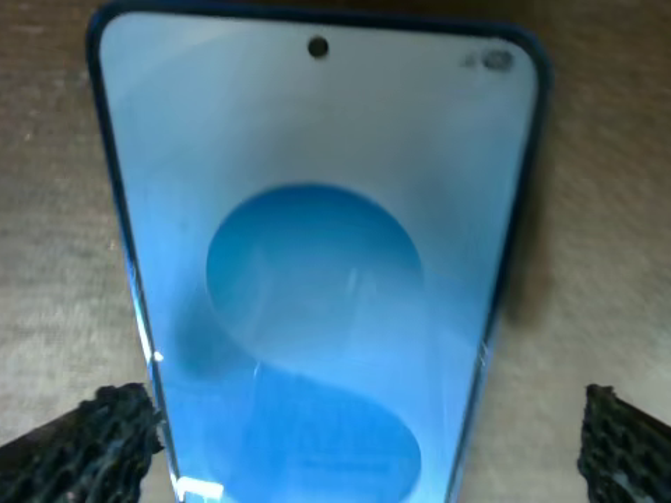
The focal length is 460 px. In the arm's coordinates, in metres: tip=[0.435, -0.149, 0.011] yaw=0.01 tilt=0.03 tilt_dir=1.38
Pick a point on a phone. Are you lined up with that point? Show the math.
Phone: at (322, 133)
Where the gripper would land: (372, 373)
Gap right in the picture ≈ -0.009 m
Gap up in the picture ≈ 0.056 m
Picture right, in the arm's axes = (cos(yaw), sin(yaw)) = (cos(0.01), sin(0.01)) = (1.000, 0.010)
Picture up, in the arm's axes = (-sin(yaw), cos(yaw)) = (-0.010, 1.000)
Move = gap right * picture right + gap up * picture up = -0.009 * (1.000, 0.010) + 0.056 * (-0.010, 1.000) = (-0.010, 0.056) m
Goal = tip + move = (0.435, -0.149) + (-0.010, 0.056) = (0.425, -0.093) m
Distance to move = sqrt((-0.010)^2 + 0.056^2) = 0.057 m
Lined up (within 0.02 m)? 0.057 >= 0.02, so no
